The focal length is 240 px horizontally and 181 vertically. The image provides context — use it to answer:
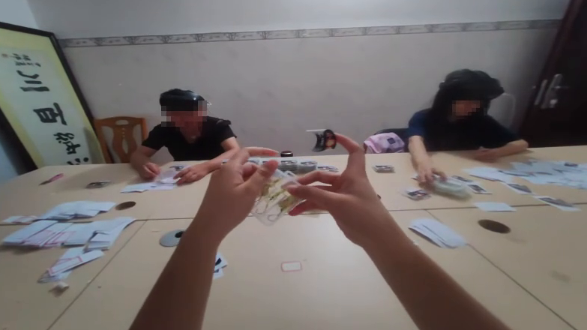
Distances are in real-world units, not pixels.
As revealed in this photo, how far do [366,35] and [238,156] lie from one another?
211.9 cm

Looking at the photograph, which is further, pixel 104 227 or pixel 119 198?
pixel 119 198

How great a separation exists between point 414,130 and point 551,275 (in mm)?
904

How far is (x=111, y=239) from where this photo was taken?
1.744 ft

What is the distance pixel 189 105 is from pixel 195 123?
0.111 m

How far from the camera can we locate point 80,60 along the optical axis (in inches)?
67.52

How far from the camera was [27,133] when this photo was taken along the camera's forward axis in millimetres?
1614

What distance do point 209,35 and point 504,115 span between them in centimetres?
196.5

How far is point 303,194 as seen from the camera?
0.247 m

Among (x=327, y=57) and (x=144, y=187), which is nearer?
(x=144, y=187)

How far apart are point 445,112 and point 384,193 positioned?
2.512ft

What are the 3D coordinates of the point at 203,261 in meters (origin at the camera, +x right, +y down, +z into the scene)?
(-0.088, 0.123, 0.236)

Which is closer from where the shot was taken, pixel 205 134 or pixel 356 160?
pixel 356 160

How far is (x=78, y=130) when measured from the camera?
1.967 meters

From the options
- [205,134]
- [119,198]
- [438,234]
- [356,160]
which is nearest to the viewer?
[356,160]

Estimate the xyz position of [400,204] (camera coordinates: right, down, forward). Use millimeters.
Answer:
(281, 137, 677)

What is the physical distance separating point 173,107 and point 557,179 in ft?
4.689

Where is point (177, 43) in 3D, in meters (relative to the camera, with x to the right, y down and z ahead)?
(-0.908, -1.260, 1.672)

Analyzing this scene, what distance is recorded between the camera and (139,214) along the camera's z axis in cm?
63.6

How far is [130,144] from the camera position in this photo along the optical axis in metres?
2.024

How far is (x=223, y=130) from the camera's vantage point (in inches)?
47.32

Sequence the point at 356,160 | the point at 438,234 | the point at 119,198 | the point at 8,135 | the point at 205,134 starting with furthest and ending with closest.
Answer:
the point at 8,135 → the point at 205,134 → the point at 119,198 → the point at 438,234 → the point at 356,160

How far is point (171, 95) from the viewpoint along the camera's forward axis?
3.014 ft
